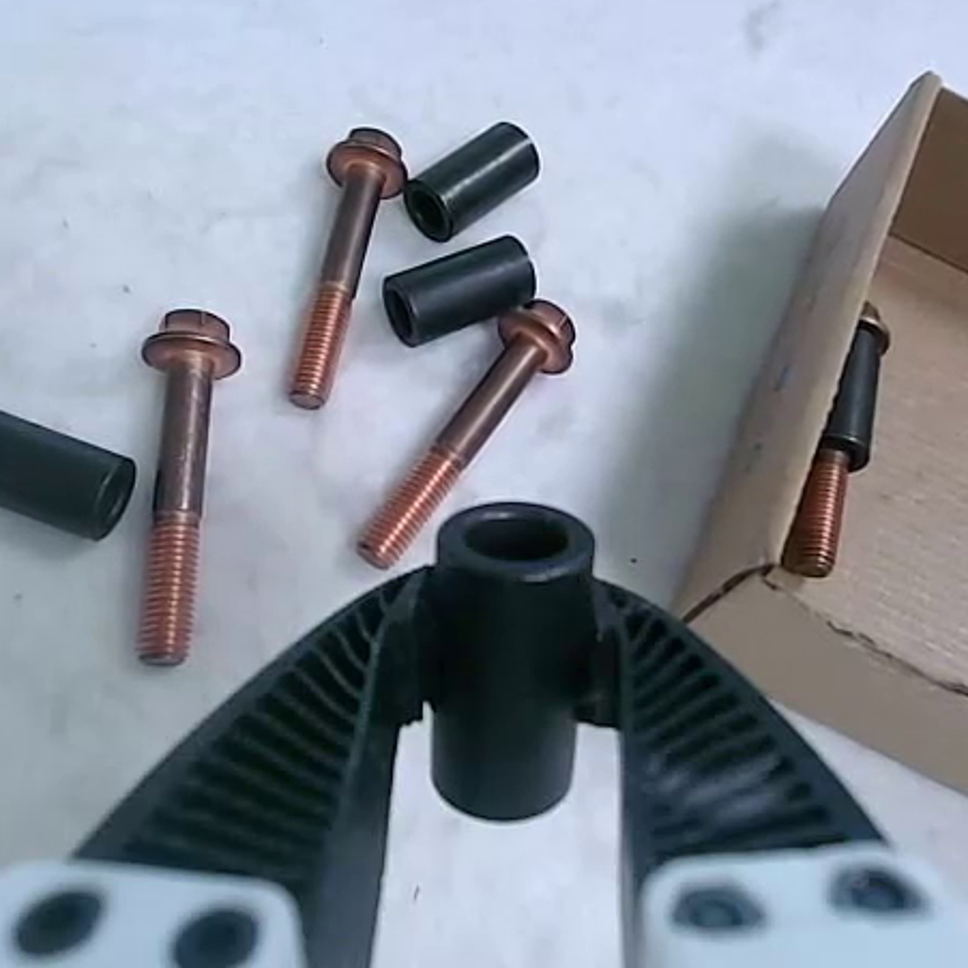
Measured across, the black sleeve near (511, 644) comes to 2.1 centimetres.
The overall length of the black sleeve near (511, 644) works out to 4.2 centimetres.
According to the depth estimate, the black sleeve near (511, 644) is 11.7 centimetres from the camera.
